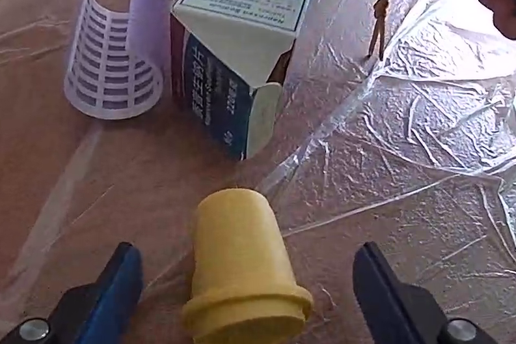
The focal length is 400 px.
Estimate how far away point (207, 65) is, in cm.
12.8
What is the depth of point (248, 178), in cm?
14.8
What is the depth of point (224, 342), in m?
0.10
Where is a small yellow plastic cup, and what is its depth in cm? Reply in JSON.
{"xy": [247, 305], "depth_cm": 9.1}
